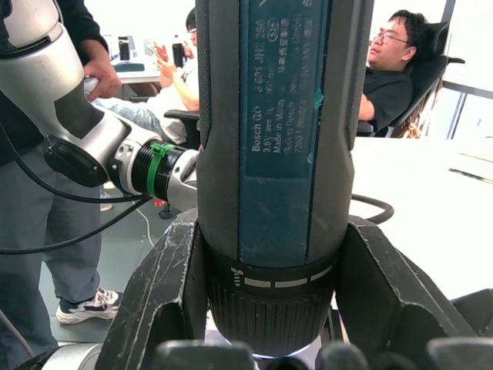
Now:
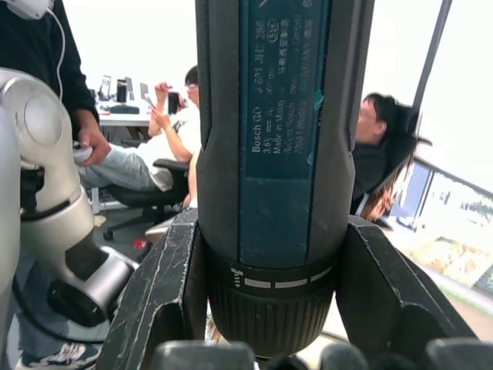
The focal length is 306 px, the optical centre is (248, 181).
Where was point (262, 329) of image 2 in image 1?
on the gripper
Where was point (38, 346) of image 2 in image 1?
[72, 291]
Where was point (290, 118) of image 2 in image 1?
moved
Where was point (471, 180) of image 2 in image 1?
out of view
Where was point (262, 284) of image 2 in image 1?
moved
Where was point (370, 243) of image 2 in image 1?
on the gripper
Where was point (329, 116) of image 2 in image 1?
on the gripper
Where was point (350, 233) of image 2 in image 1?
on the gripper
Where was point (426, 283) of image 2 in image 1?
on the gripper
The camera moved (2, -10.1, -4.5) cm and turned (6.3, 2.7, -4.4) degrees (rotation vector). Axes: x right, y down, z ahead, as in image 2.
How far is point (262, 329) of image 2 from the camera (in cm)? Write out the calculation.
Match in image 1: it moves with the camera, so can't triangulate
Depth ≈ 8.0 cm
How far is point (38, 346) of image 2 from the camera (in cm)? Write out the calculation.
Match in image 1: (72, 291)
Lens distortion: small
Without the rotation = (72, 291) rotated by (-6.3, -2.7, 4.4) degrees = (34, 319)
Disparity in y = 319 − 346 = -27 px
Pixels from centre = 319 − 181 = 138 px
Depth = (focal length × move down − pixels from centre × move ahead) ÷ disparity = (306 × (-10.1) − 138 × (-4.5)) ÷ (-27) = (-3090.6 − (-621)) ÷ (-27) = -2469.6 ÷ (-27) = 91.5 cm
